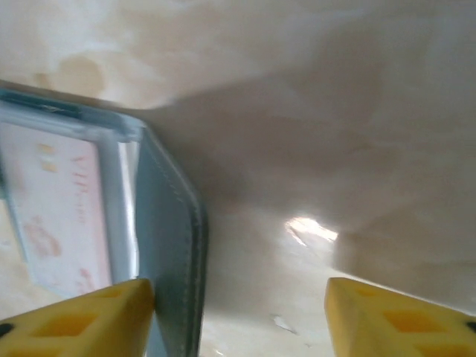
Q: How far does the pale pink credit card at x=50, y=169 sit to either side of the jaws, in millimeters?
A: left by 89mm
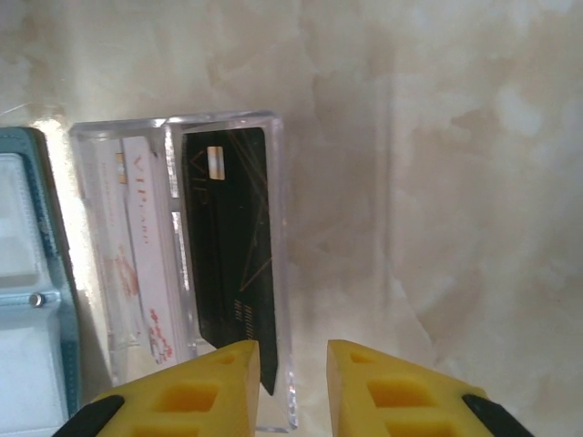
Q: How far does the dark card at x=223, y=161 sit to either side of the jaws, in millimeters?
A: left by 22mm
